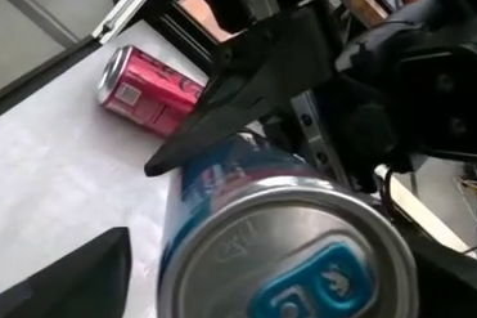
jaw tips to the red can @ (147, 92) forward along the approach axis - 0.30 m
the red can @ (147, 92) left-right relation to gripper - Left
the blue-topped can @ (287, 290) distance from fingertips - 0.03 m
